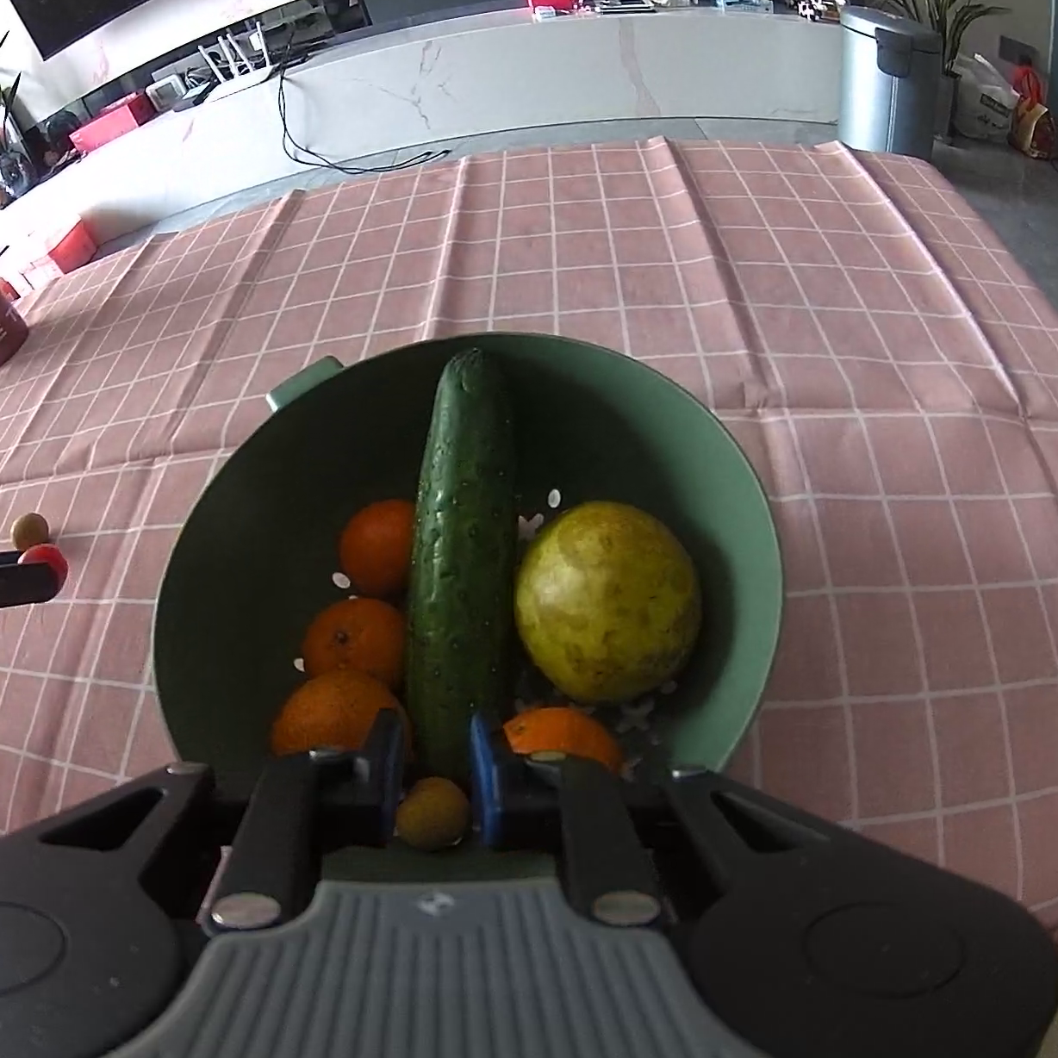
Input: I'm wondering whether the yellow fruit at pixel (608, 599) is less wide than 4.6 cm. Return a boolean.
Output: false
Input: Give the depth of the orange at pixel (373, 544) relative to the camera. Use centimeters.
Output: 24.5 cm
Input: How wide is the cucumber, so I know how far to open the claw (centimeters)?
Output: 3.5 cm
Input: Quick one: depth of the green bowl (centimeters)?
Output: 22.6 cm
